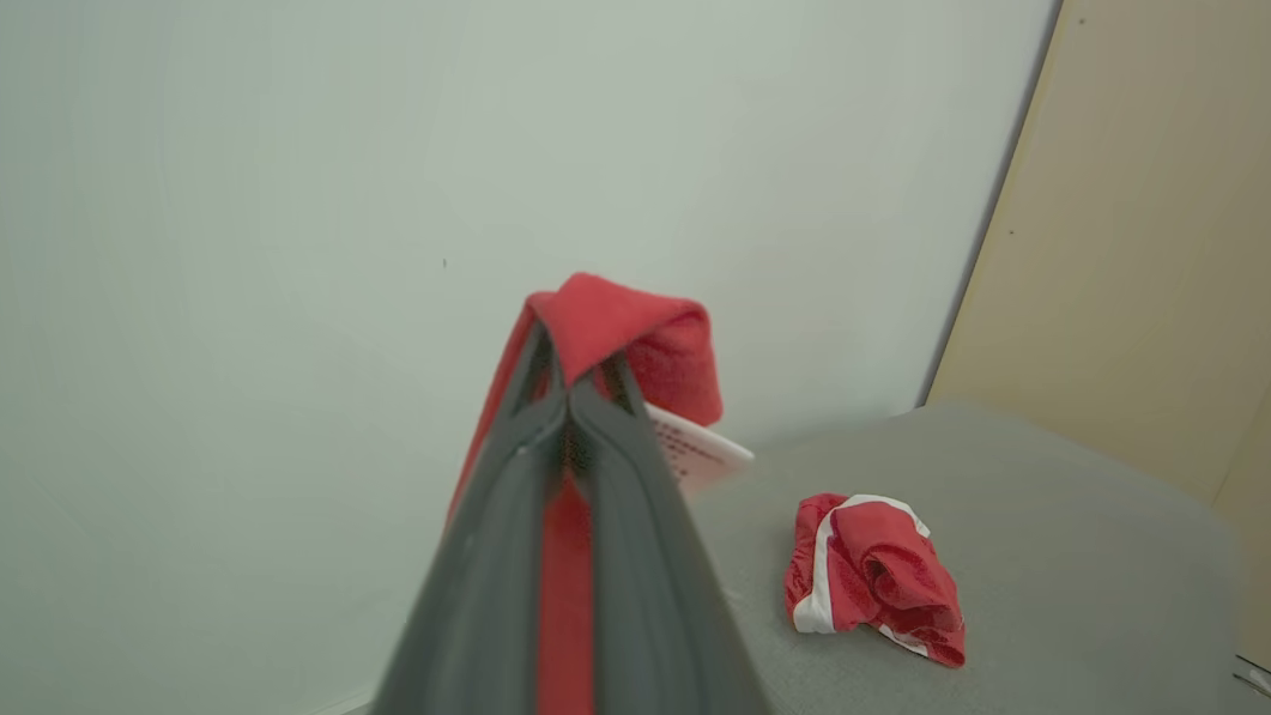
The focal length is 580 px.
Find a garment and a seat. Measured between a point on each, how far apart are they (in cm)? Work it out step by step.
Garment: pixel (871, 576), depth ≈ 55.0 cm
Seat: pixel (1063, 527), depth ≈ 78.5 cm
Difference across the image ≈ 41.0 cm
Depth difference = 78.5 − 55.0 = 23.5 cm
Distance = √(difference across the image² + depth difference²) = √(41.0² + 23.5²) = 47.3 cm
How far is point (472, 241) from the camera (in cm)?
61.7
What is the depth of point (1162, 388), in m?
1.025
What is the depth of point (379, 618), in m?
0.682
